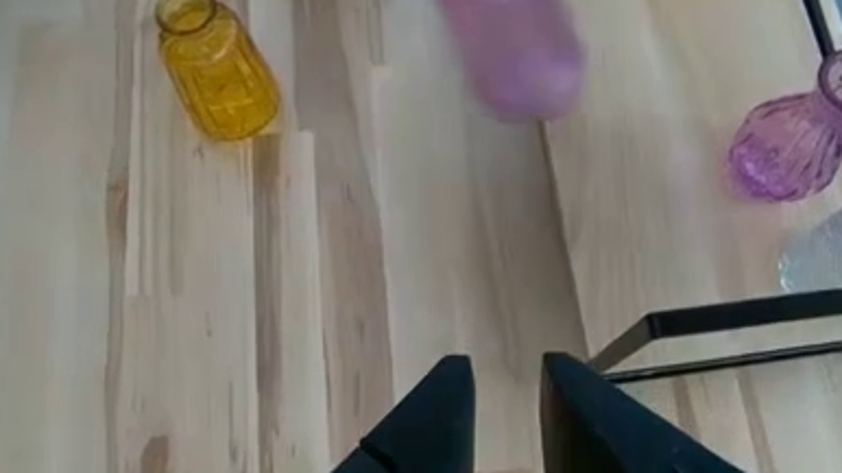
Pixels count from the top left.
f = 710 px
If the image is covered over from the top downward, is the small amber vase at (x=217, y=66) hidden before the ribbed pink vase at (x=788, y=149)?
yes
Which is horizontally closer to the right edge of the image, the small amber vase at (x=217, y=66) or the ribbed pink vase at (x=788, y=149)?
the ribbed pink vase
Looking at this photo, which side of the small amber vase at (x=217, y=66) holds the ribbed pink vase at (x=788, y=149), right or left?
right
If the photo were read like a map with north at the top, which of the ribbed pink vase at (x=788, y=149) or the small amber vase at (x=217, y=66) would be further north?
the small amber vase
